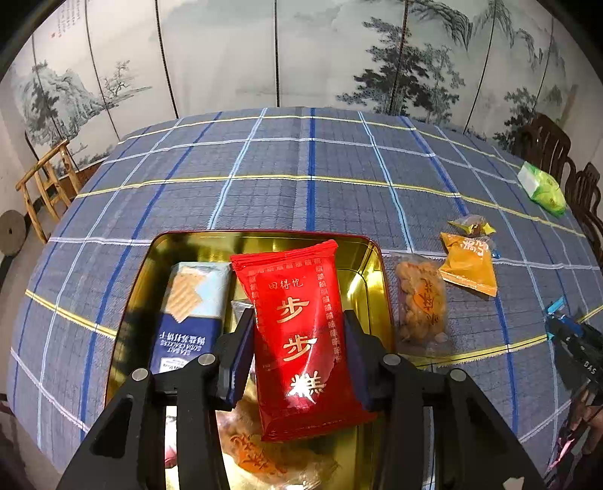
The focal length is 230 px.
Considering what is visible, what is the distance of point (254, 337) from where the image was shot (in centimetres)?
10.8

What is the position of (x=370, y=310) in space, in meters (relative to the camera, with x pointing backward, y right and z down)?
(-0.162, 0.052, 0.040)

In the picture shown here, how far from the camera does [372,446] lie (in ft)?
0.36

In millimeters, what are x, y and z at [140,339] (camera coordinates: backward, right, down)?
(-134, -118, 61)

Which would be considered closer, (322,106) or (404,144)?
(404,144)

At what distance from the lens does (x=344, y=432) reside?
0.12m

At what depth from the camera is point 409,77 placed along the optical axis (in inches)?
26.91

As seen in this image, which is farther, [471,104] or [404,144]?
[471,104]

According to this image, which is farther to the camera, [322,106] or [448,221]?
[322,106]

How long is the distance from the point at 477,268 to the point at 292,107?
1.521 ft

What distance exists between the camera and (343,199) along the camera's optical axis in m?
0.26

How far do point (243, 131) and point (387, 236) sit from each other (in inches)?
12.14

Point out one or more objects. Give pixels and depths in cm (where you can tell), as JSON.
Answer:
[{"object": "red snack packet", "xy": [302, 336], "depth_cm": 11.0}, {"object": "green pack", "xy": [543, 187]}, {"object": "orange packet", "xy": [469, 268], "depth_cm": 17.9}, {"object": "checked tablecloth", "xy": [302, 189], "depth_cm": 26.5}, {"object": "orange label", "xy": [260, 456]}, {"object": "small yellow-ended wrapper", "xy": [471, 225], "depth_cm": 21.2}]

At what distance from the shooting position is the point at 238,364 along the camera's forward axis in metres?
0.08

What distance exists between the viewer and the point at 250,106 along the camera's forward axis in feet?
2.80

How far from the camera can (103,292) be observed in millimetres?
181

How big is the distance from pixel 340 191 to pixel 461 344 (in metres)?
0.21

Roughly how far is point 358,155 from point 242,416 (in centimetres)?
34.0
